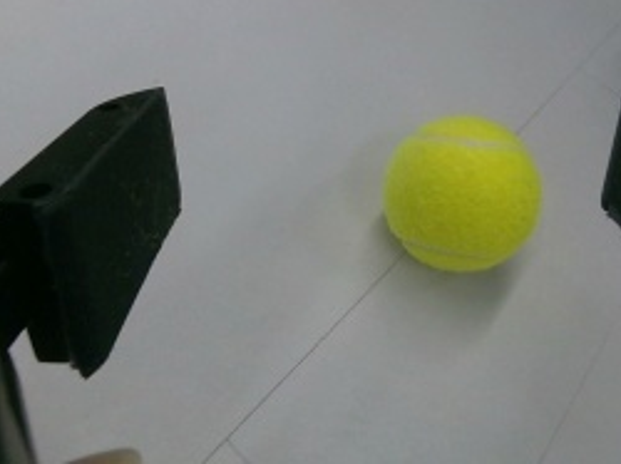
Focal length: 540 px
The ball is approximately 0.063 m in width.
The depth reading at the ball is 0.204 m.
